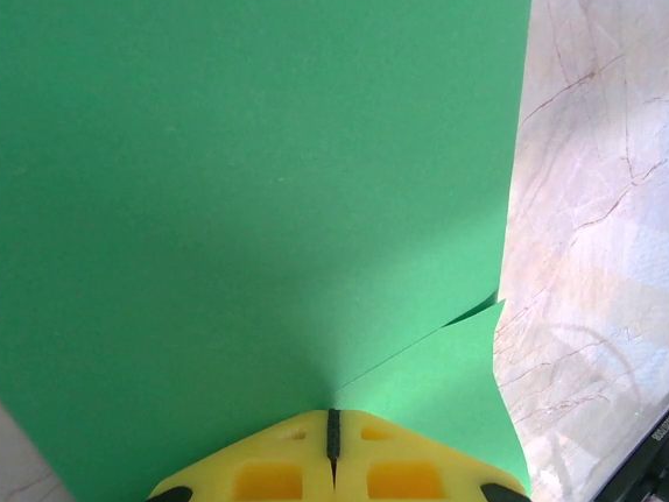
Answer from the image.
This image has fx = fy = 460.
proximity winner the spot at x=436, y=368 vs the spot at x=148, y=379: The spot at x=148, y=379.
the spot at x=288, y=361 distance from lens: 8.0 cm.
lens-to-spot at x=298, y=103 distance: 6.3 cm.
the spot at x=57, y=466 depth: 6.0 cm.
